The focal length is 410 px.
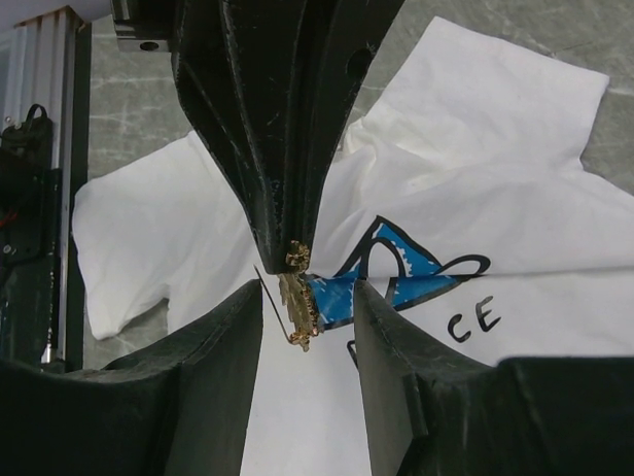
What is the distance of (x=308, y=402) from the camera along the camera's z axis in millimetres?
354

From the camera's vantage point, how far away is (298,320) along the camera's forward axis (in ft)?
0.480

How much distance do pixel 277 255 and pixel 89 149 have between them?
0.473 m

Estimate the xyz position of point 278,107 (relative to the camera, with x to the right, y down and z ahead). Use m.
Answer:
(-0.011, -0.036, 0.111)

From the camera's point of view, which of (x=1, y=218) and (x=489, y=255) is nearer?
(x=489, y=255)

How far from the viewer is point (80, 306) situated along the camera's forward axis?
44.5cm

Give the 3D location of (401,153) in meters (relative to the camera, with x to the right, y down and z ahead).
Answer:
(0.080, -0.080, 0.379)

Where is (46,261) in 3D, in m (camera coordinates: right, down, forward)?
(-0.312, 0.027, 0.465)

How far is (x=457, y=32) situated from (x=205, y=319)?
458 millimetres

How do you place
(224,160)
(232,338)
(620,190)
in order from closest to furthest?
(232,338) → (224,160) → (620,190)

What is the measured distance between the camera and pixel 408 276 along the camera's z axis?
14.00 inches

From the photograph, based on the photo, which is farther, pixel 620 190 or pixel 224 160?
pixel 620 190

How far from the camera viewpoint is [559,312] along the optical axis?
33.4 centimetres

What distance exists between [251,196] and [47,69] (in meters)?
0.600

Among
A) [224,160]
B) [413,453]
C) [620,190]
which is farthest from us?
[620,190]

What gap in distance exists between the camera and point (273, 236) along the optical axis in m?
0.138

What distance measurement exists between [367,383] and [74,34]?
71.2 cm

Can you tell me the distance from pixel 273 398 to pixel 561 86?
408 mm

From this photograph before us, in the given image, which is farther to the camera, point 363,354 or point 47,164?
point 47,164

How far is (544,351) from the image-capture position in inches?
12.87

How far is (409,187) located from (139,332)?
0.305 m

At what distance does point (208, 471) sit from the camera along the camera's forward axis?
3.19 inches

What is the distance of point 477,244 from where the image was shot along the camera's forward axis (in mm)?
342
